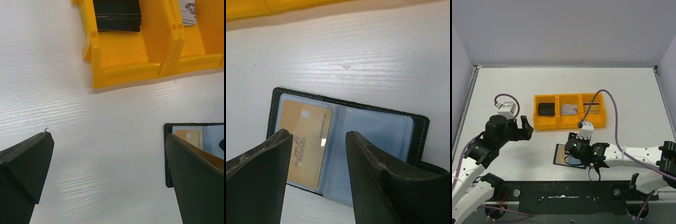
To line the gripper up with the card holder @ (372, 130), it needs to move 5.1 cm to the right.
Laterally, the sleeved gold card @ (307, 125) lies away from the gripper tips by 1.2 cm to the left.
